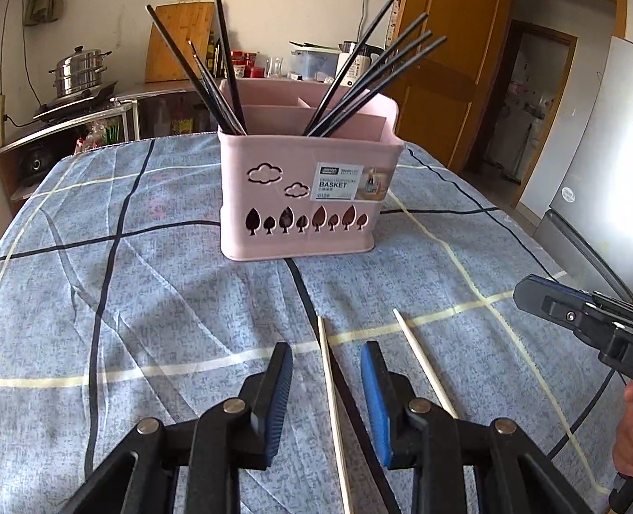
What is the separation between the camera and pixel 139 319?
175 millimetres

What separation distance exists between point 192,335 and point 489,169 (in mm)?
3730

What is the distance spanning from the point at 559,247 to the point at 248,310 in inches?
41.29

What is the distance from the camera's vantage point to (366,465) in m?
0.129

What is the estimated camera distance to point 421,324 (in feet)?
0.706

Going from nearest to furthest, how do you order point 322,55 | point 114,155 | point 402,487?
point 402,487 → point 114,155 → point 322,55

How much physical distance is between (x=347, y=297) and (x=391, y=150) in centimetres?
12.2

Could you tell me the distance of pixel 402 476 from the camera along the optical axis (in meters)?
0.124

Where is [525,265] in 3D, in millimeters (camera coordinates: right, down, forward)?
(267, 7, 303)

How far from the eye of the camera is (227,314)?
0.642 feet

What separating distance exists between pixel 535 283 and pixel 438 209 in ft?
0.855

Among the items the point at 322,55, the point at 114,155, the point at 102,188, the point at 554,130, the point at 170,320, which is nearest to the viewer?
the point at 170,320

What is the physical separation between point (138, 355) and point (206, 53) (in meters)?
1.467

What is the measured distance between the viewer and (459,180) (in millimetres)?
491

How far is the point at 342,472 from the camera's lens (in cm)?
12.4

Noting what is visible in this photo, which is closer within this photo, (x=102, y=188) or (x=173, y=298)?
(x=173, y=298)

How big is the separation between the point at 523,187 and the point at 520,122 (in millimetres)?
1250

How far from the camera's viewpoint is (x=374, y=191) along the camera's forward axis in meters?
0.239

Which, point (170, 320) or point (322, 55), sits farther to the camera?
point (322, 55)

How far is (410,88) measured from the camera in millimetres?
1274

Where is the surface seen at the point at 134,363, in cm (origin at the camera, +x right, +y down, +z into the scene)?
(-11.8, 6.6, 15.1)

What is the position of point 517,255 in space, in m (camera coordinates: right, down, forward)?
(0.264, -0.006, 0.317)

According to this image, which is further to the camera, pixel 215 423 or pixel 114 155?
pixel 114 155
